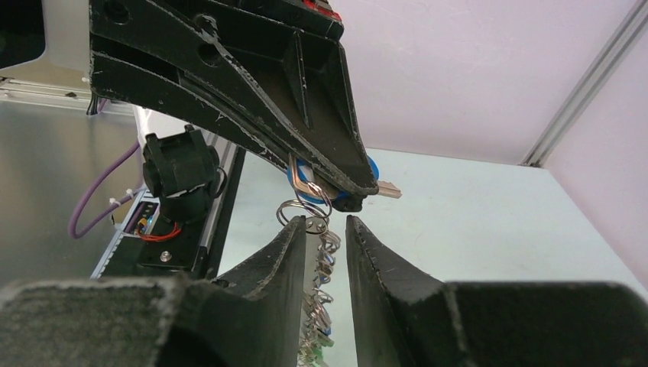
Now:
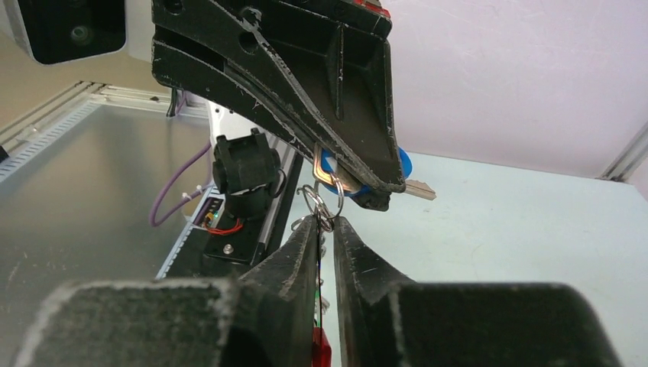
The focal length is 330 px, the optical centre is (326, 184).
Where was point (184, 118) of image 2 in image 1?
[108, 116]
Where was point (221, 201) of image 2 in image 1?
[156, 205]
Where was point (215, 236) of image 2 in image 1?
[150, 243]
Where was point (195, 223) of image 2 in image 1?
[126, 231]
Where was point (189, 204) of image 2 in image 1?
[118, 210]
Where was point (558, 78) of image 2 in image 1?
[483, 73]
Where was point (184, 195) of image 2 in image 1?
[112, 200]
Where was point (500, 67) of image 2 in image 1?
[432, 62]
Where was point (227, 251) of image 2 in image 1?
[164, 259]
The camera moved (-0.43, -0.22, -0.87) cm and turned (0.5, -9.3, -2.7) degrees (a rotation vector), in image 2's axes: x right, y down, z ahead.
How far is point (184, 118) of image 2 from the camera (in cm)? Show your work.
In image 1: (108, 116)
Lens distortion: small
Without the rotation = (108, 116) rotated by (-0.5, 9.3, 2.7) degrees = (181, 117)
Parallax in x = 181 − 184 = -3 px, too small to triangulate
Estimated depth ≈ 73.8 cm
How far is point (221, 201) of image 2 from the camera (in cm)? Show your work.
In image 1: (156, 205)
Lens distortion: small
Without the rotation = (156, 205) rotated by (-0.5, 9.3, 2.7) degrees = (218, 200)
Parallax in x = 218 − 221 = -3 px, too small to triangulate
Estimated depth ≈ 55.8 cm
